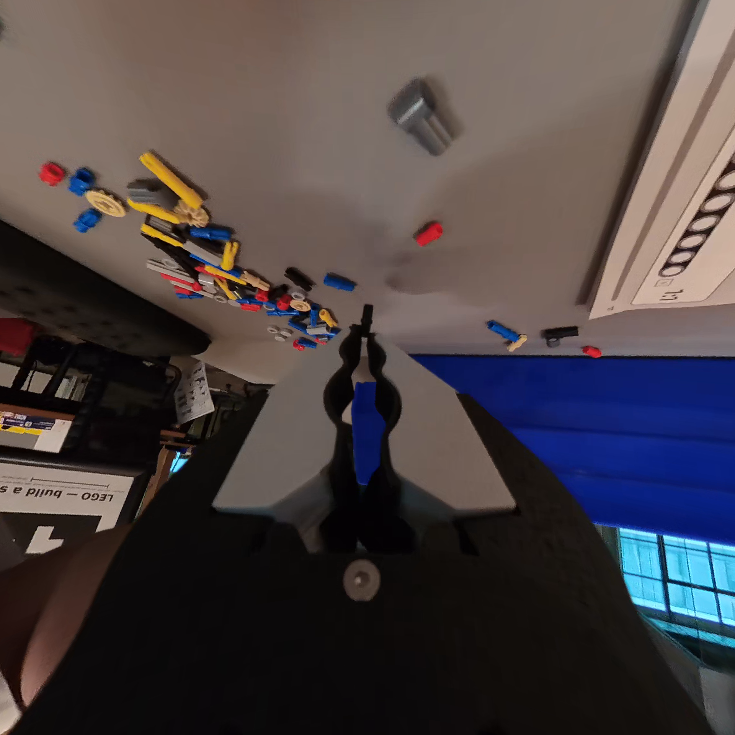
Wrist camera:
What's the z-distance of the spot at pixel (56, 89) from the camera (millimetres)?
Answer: 89 mm
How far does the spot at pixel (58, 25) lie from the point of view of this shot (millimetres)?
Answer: 75 mm
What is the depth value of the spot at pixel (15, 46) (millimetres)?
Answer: 80 mm
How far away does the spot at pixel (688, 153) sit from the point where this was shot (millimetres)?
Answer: 79 mm
